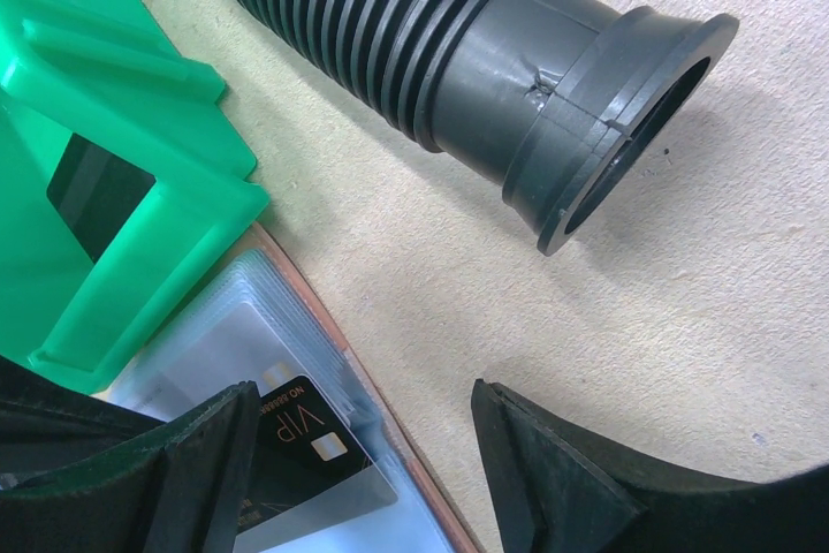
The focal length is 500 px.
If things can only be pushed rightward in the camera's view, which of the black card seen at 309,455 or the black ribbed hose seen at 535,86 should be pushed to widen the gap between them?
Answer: The black ribbed hose
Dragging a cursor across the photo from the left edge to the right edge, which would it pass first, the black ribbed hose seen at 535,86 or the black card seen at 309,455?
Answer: The black card
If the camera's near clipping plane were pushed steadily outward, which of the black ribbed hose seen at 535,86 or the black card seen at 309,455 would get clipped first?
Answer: The black ribbed hose
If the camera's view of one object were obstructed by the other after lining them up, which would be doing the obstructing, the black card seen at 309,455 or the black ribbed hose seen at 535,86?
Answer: The black ribbed hose
